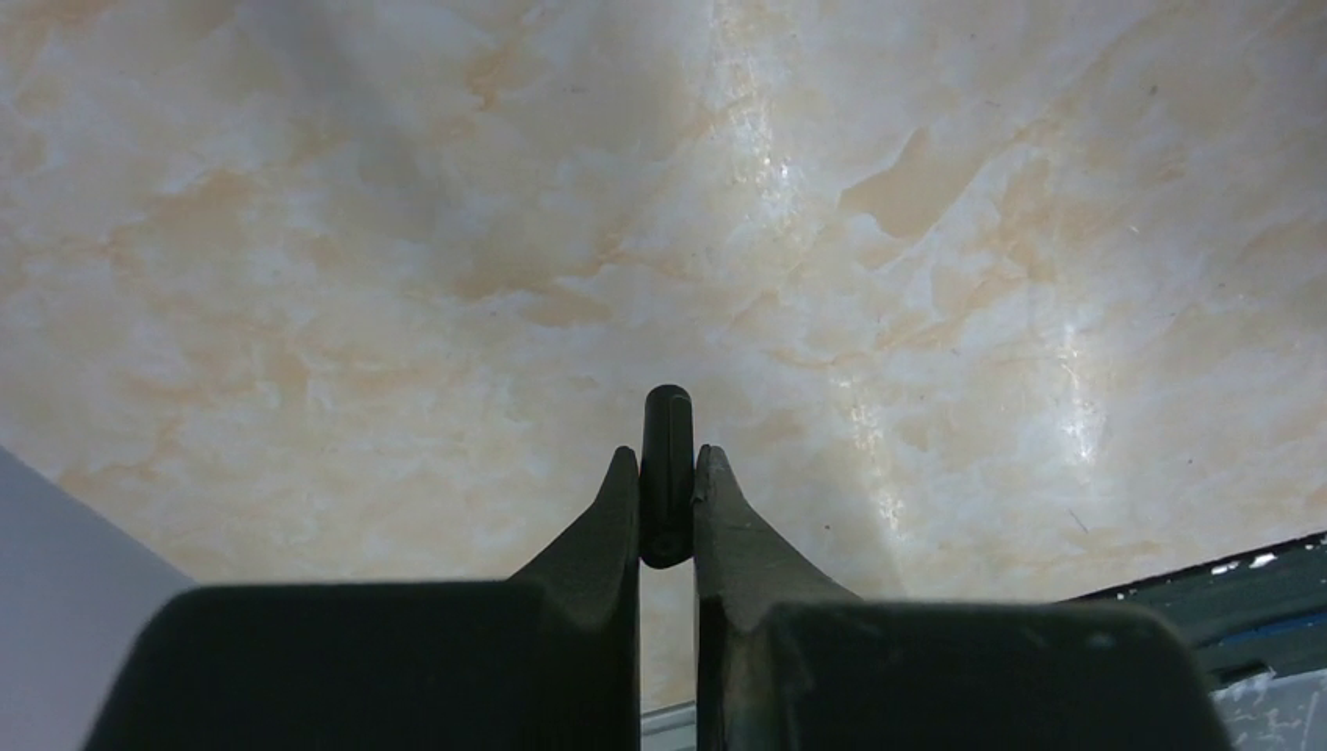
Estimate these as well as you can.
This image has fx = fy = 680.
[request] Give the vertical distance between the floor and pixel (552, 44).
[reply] 0.0 inches
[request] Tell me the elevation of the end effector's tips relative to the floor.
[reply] 3.3 inches
